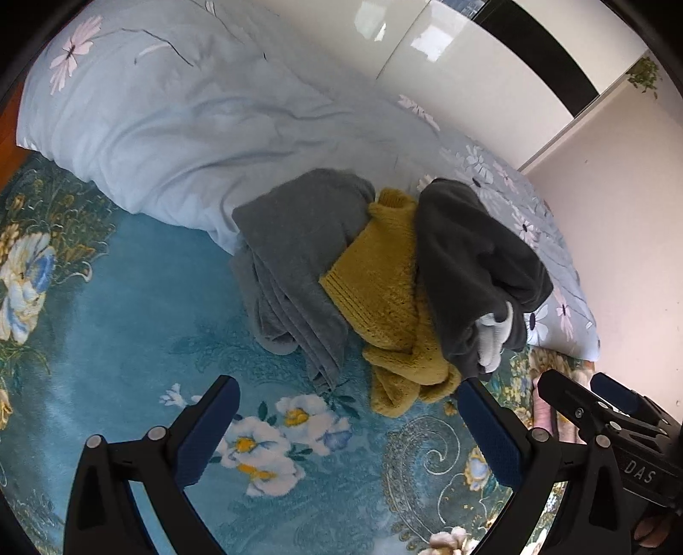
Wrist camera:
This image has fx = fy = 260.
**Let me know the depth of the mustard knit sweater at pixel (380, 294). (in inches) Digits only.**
10.8

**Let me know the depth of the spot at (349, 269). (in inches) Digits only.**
10.6

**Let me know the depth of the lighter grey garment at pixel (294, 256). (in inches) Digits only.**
10.1

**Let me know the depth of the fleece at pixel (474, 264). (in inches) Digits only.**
12.2

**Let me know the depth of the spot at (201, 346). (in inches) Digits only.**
10.8

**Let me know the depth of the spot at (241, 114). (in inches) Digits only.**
12.4

